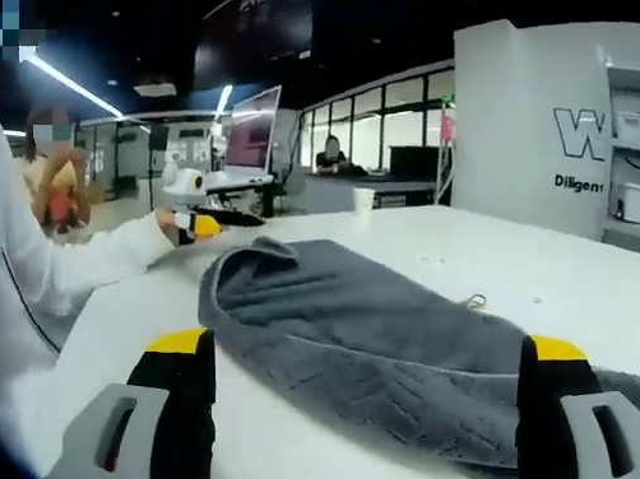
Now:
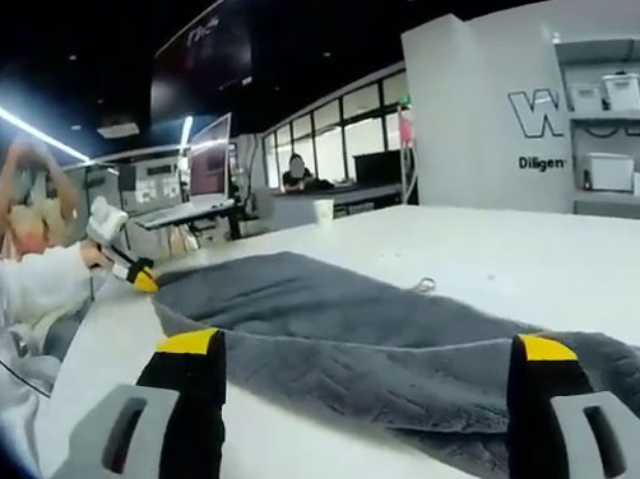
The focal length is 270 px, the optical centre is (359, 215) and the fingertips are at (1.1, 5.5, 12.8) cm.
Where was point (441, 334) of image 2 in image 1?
[496, 359]
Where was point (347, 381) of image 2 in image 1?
[410, 406]
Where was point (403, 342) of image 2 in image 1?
[458, 363]
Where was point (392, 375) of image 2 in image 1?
[455, 401]
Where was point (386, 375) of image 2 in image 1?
[450, 400]
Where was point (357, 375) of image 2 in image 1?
[420, 400]
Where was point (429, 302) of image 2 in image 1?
[481, 321]
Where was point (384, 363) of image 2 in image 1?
[447, 388]
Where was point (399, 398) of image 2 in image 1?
[459, 426]
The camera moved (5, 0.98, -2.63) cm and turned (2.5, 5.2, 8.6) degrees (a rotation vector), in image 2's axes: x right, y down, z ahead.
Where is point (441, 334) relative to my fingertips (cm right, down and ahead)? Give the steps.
Same point in image 1: (496, 359)
Lens distortion: too large to triangulate
Depth by eye ≈ 24.1 cm
Right of the camera ≈ 8.2 cm
Down from the camera ≈ 11.8 cm
From the fingertips = (right, down, depth) - fingertips = (8.2, 11.8, 24.1) - (1.1, 5.5, 12.8) = (7.1, 6.3, 11.3) cm
Is that point where the fingertips would close? no
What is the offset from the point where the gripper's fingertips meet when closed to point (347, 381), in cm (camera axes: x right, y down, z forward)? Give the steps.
Same point in image 1: (410, 406)
Lens distortion: too large to triangulate
Depth by eye ≈ 17.5 cm
Right of the camera ≈ -0.9 cm
Down from the camera ≈ 12.5 cm
From the fingertips = (right, down, depth) - fingertips = (-0.9, 12.5, 17.5) - (1.1, 5.5, 12.8) = (-2.0, 7.0, 4.7) cm
Is that point where the fingertips would close? no
